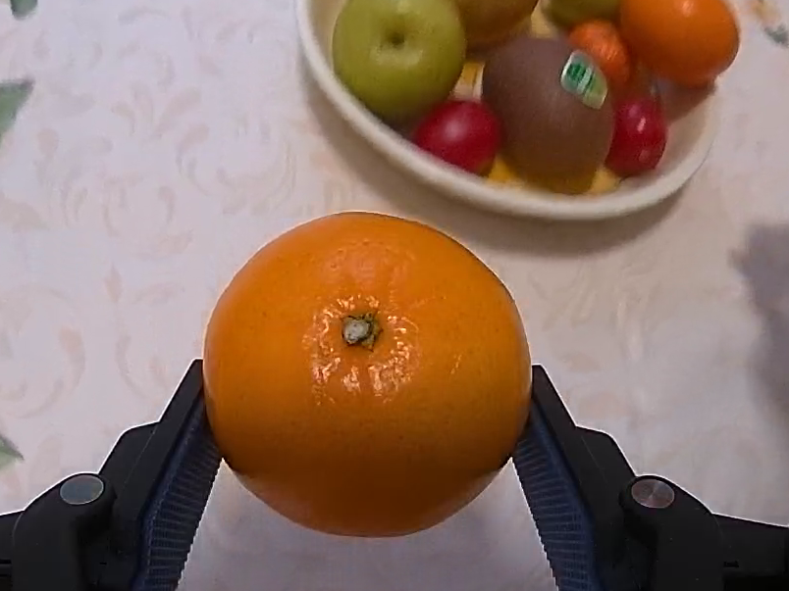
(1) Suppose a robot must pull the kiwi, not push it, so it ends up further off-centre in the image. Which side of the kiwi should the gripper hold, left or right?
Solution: right
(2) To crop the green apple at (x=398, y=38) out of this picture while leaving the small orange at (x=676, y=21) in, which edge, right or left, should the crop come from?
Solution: left
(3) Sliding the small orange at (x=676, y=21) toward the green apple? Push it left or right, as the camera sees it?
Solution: left
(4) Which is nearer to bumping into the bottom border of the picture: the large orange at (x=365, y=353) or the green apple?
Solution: the large orange
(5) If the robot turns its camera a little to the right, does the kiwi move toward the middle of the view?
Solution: yes
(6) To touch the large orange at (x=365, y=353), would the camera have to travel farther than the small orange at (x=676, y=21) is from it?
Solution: no
